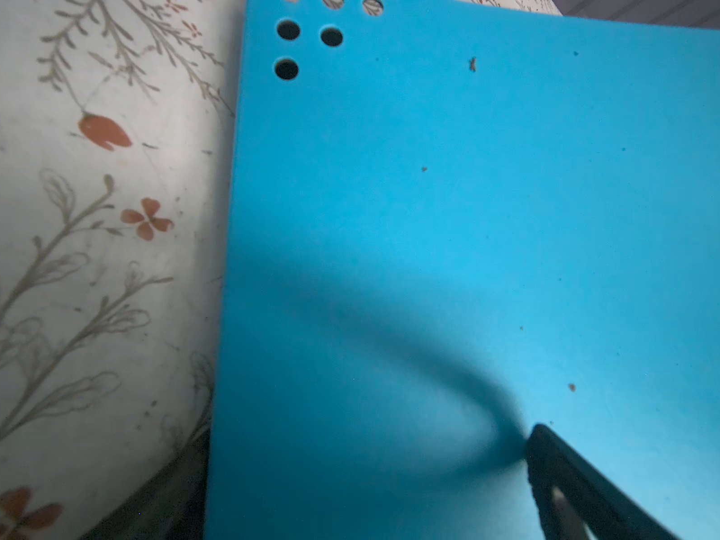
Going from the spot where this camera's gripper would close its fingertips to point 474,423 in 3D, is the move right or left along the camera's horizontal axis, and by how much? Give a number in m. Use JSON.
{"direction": "right", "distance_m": 0.030}

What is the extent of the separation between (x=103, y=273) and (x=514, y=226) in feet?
0.42

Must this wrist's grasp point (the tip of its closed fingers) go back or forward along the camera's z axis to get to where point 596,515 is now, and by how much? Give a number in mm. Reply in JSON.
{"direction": "back", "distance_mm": 31}

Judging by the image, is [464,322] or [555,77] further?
[555,77]

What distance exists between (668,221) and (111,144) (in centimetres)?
19.0

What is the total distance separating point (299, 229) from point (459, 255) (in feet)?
0.17

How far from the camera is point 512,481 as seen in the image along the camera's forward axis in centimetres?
8.7

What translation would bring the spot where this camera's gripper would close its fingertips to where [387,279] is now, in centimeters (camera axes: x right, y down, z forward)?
(0.5, -4.8, 0.0)

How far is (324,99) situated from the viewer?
0.10 metres

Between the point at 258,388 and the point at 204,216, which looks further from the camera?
the point at 204,216

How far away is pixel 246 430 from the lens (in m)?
0.08

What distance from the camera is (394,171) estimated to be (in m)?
0.10

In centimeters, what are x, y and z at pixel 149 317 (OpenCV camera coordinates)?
(-6.3, 1.3, 9.5)

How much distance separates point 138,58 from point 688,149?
0.20 metres

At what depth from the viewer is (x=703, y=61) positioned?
123 millimetres

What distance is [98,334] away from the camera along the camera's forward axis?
88 millimetres

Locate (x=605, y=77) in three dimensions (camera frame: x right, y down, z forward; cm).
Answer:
(9.9, -7.3, 11.7)

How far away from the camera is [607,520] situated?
60 millimetres

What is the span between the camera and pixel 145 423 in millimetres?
91

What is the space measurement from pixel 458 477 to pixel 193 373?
0.09m

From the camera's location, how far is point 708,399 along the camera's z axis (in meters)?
0.09

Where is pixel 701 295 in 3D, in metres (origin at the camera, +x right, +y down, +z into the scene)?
(0.121, 0.009, 0.100)

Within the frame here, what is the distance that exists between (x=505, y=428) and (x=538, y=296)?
40 mm

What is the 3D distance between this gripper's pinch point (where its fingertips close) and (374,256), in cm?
5.5
